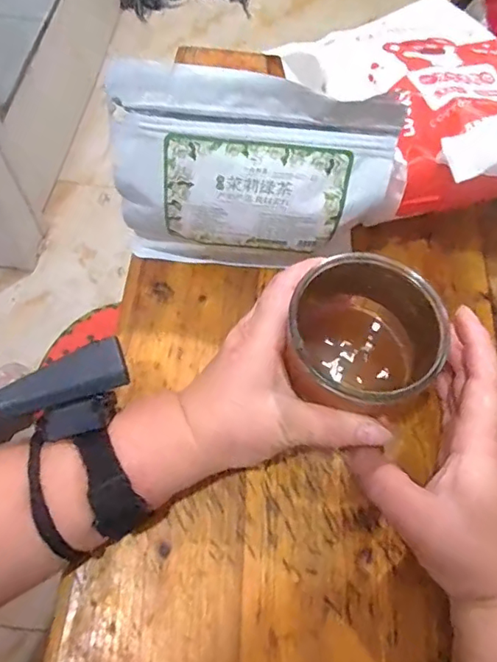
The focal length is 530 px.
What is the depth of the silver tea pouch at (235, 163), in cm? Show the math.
Edge pixels: (110, 149), (393, 178)
Physical span ≈ 19.5 cm
Span in pixels = √((393 - 110)² + (178 - 149)²) = 284 px
Distance = focal length × physical span / span in pixels = 530 × 19.5 / 284 = 36.4 cm
